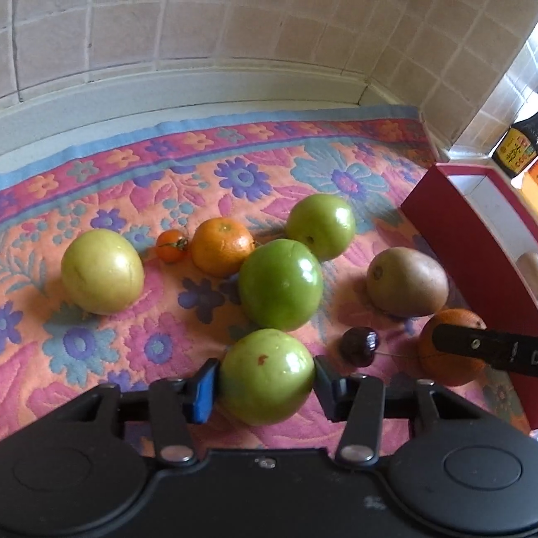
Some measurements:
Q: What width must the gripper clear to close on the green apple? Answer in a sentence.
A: The real width of the green apple is roughly 4.1 cm.
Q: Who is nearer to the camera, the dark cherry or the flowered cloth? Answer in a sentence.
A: Between the dark cherry and the flowered cloth, the one that comes first in depth is the flowered cloth.
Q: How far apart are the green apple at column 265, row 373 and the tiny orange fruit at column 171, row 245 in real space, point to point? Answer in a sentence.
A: The actual distance between the green apple and the tiny orange fruit at column 171, row 245 is close to 10.2 cm.
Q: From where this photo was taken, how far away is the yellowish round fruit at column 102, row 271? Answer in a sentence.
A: Measured from the camera, the yellowish round fruit at column 102, row 271 is 14.0 cm away.
